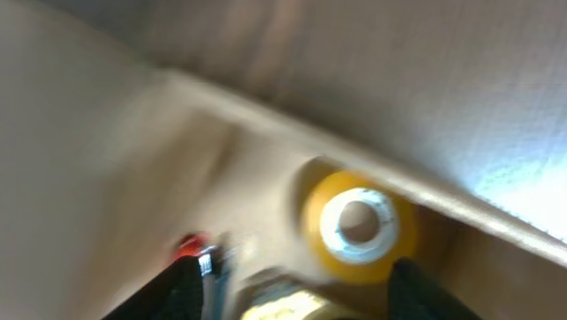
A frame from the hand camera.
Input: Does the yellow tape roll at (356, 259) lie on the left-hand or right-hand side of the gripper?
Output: Right.
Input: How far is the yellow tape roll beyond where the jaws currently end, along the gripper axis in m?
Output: 0.078 m.
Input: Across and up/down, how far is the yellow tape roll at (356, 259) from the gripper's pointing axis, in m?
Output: 0.034 m to the right and 0.068 m down.
